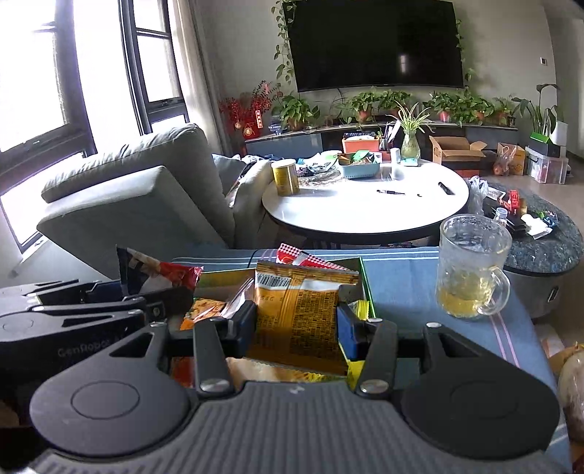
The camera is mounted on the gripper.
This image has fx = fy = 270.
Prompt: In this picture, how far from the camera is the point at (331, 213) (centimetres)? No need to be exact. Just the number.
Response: 78

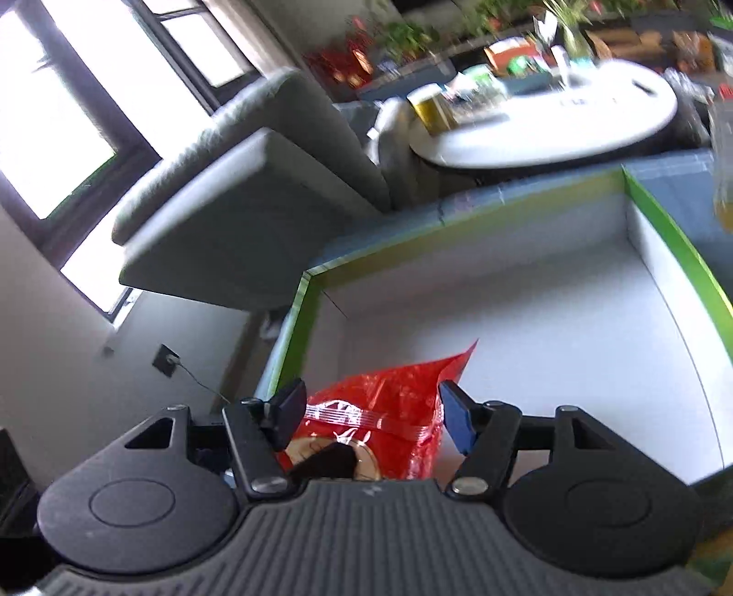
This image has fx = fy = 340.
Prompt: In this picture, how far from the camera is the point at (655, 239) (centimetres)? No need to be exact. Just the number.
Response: 16

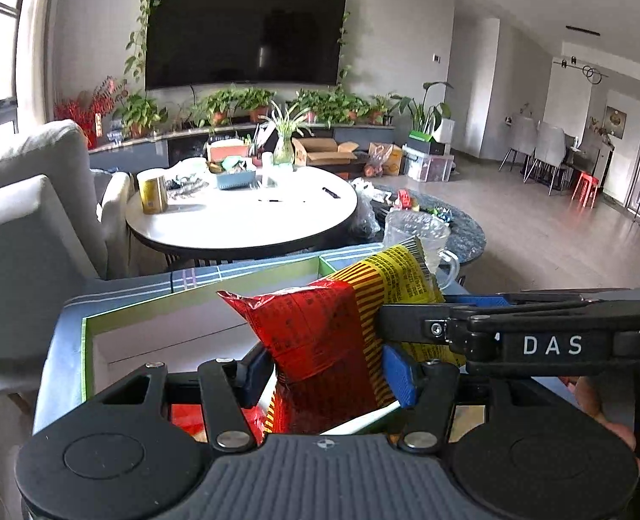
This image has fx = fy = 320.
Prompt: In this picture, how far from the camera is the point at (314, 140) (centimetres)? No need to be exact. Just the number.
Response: 246

